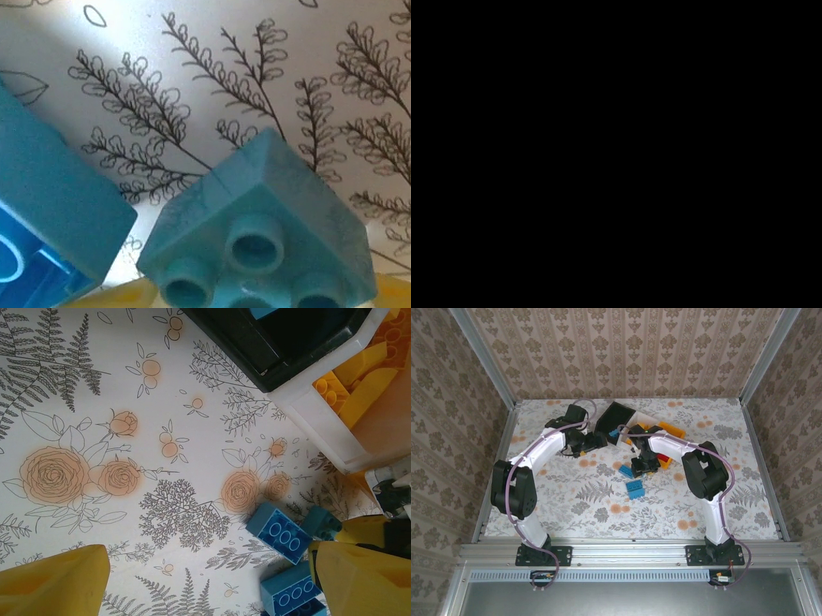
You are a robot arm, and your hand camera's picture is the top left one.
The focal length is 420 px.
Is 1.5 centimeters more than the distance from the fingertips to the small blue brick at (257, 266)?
No.
